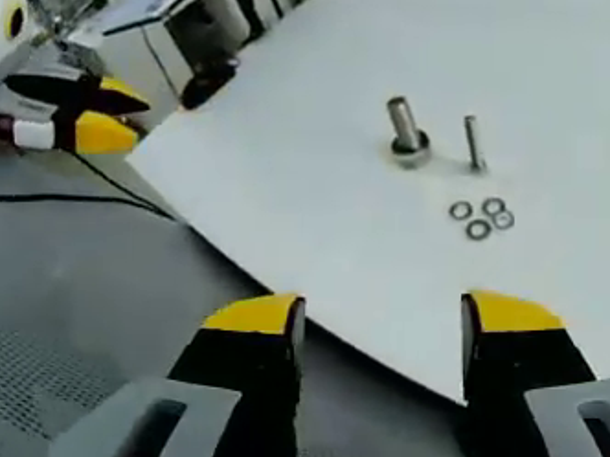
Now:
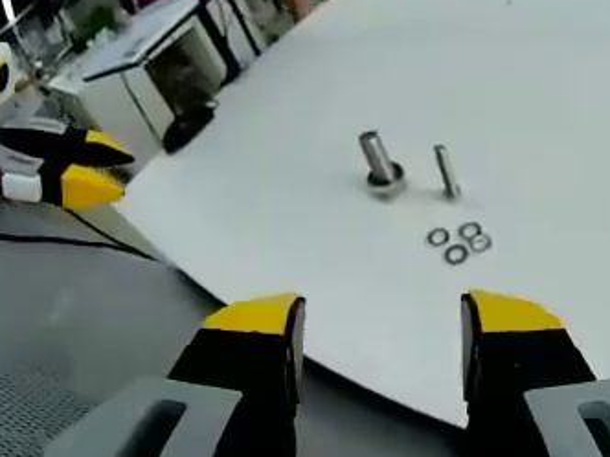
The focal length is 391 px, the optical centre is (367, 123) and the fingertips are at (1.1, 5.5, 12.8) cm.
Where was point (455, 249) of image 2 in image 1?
[477, 224]
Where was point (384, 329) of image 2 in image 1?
[397, 301]
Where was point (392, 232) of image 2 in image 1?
[412, 202]
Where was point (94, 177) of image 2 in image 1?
[109, 122]
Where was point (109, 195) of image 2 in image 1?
[124, 141]
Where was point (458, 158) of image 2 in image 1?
[485, 132]
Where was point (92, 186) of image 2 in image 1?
[107, 131]
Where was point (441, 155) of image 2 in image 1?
[471, 126]
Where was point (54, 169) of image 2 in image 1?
[67, 116]
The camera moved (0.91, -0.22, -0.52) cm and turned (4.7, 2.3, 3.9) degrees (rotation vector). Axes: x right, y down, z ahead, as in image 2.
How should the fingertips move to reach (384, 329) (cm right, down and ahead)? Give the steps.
Same point in image 1: (397, 301)
Lens distortion: too large to triangulate
Depth by eye ≈ 25.8 cm
Right of the camera ≈ 1.3 cm
Down from the camera ≈ 15.1 cm
From the fingertips = (right, down, depth) − fingertips = (1.3, 15.1, 25.8) − (1.1, 5.5, 12.8) = (0.2, 9.6, 13.0) cm
If I closed now, would that point be between the fingertips? no
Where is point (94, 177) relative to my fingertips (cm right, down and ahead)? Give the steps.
Same point in image 1: (109, 122)
Lens distortion: too large to triangulate
Depth by eye ≈ 22.8 cm
Right of the camera ≈ -19.6 cm
Down from the camera ≈ 3.8 cm
From the fingertips = (right, down, depth) − fingertips = (-19.6, 3.8, 22.8) − (1.1, 5.5, 12.8) = (-20.7, -1.7, 10.0) cm
If I closed now, would that point be between the fingertips? no
